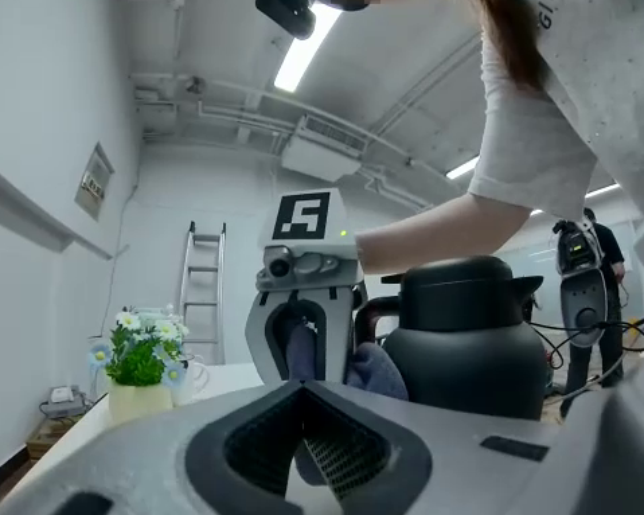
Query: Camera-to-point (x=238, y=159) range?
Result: approx. 255.4 cm
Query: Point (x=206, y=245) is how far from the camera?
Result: approx. 206.1 cm
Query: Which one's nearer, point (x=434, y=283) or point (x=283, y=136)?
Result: point (x=434, y=283)
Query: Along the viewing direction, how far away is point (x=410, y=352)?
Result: approx. 12.2 cm
